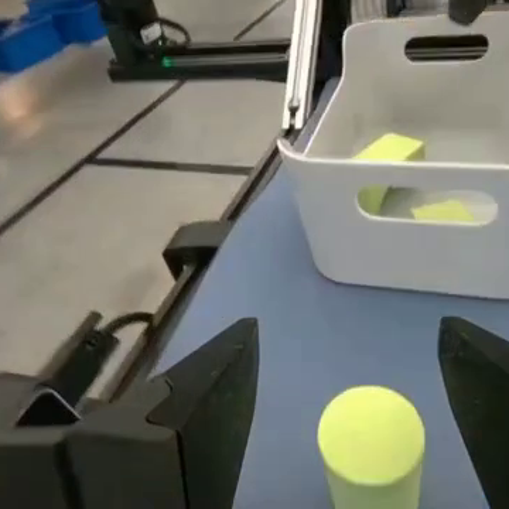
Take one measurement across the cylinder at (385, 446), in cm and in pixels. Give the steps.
True size: about 2.9 cm
Opposite edges: (318, 446), (424, 446)
Size in pixels = 424 - 318 = 106 px
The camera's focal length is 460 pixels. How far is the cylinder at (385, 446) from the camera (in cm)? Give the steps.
Distance = focal length * true size / size in pixels = 460 * 2.9 / 106 = 12.6 cm
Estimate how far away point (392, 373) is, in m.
0.21
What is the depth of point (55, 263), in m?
1.72
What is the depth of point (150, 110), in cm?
271.9
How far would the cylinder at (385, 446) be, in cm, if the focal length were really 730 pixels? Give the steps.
Distance = focal length * true size / size in pixels = 730 * 2.9 / 106 = 20.0 cm
